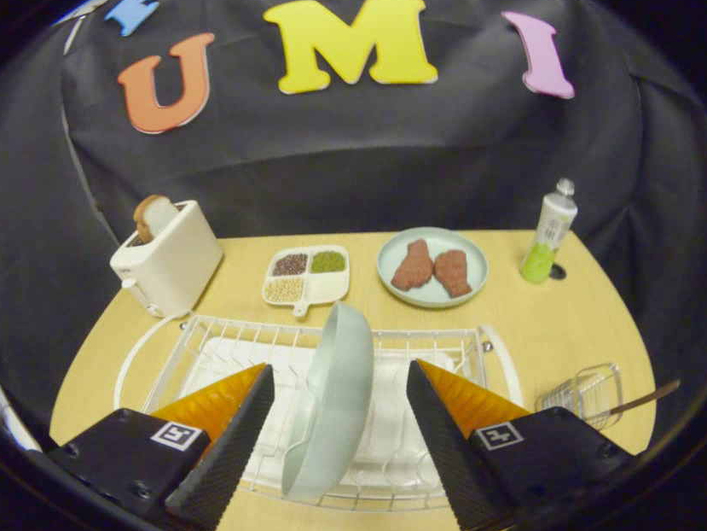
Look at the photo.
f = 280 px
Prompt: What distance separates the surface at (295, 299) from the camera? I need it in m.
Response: 0.463

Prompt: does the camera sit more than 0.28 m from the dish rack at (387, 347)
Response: yes

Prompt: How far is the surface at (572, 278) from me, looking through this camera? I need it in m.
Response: 0.428

